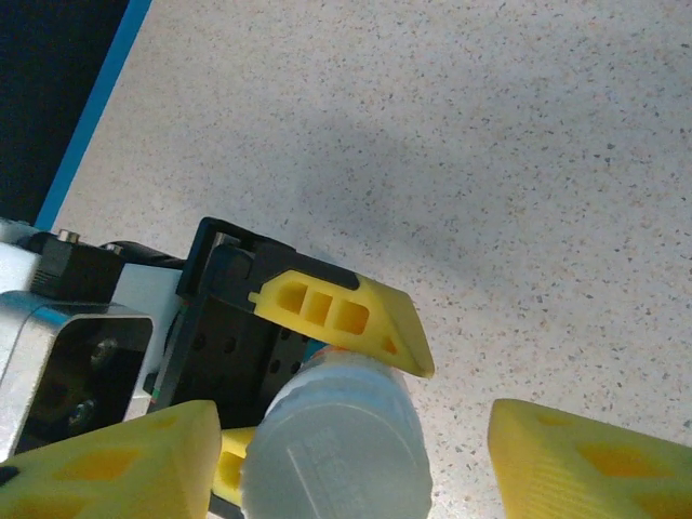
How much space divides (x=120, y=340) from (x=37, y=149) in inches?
26.05

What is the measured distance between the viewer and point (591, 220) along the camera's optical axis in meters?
0.264

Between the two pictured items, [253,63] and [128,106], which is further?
[128,106]

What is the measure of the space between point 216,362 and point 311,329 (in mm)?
50

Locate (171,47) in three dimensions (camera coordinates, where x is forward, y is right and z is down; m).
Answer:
(0.530, -0.223, -0.274)

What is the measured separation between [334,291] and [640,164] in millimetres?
225

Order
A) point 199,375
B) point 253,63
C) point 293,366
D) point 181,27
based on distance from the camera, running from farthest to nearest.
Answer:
point 181,27 > point 253,63 > point 293,366 > point 199,375

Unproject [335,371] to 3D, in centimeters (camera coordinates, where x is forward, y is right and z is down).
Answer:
(10.5, -0.3, 2.7)

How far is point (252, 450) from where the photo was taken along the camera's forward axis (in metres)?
0.089

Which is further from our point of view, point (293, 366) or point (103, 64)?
point (103, 64)

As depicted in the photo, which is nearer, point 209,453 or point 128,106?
point 209,453

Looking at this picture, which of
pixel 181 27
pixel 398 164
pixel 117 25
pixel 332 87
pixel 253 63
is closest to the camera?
pixel 398 164

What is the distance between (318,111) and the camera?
391mm

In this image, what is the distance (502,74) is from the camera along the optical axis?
0.308m

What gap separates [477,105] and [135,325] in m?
0.280

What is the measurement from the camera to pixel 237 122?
1.460ft

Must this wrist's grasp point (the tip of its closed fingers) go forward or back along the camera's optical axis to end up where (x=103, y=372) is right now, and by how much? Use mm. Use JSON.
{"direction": "forward", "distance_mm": 31}

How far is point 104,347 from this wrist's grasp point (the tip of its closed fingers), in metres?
0.078

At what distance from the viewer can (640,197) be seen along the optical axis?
253mm

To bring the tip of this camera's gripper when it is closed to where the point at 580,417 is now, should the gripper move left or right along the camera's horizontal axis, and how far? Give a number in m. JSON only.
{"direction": "right", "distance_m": 0.042}

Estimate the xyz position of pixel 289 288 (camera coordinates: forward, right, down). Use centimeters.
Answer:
(15.1, -2.1, 0.9)

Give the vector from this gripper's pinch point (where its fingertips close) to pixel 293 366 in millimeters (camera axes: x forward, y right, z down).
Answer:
(112, -28, 15)

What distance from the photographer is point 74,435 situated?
0.119m

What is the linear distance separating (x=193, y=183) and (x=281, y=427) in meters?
0.427

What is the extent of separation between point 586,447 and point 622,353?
214 mm

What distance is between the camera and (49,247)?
0.378 feet

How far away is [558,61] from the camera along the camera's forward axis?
289 millimetres
